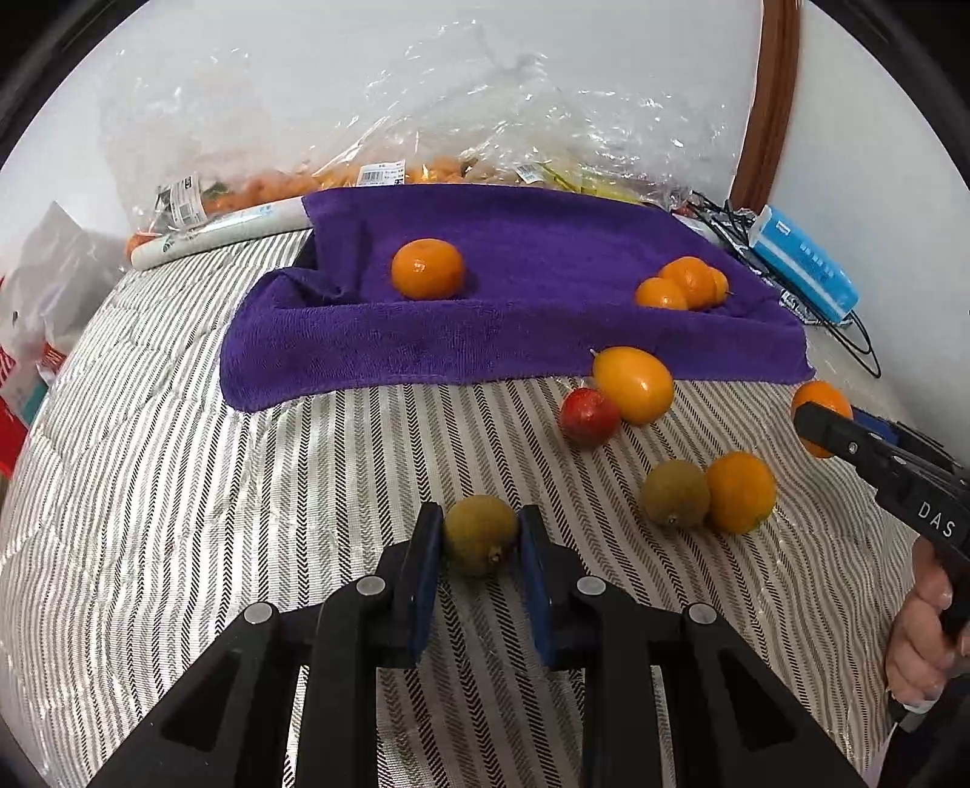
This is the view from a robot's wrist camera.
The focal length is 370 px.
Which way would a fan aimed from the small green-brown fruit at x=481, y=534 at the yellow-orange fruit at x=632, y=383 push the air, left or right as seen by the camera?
right
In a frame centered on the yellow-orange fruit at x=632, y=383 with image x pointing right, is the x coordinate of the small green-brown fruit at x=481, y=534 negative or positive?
negative
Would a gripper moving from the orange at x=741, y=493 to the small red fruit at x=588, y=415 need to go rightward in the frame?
no
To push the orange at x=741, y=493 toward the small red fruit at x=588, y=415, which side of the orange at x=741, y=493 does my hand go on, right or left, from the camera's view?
right
